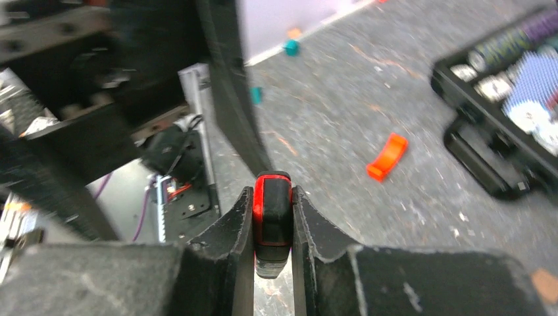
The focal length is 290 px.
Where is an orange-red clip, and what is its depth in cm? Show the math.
Position in the image: (380, 167)
Endpoints: (372, 177), (403, 136)
Size in the image = sqrt((403 - 372)**2 + (177 - 136)**2) = 51 px
True size ~ 8.2 cm
Distance from the camera = focal length * true size / size in the image = 290 * 8.2 / 51 = 46.6 cm
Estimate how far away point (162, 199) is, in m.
0.58
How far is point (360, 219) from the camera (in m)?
0.44
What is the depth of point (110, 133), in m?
0.16
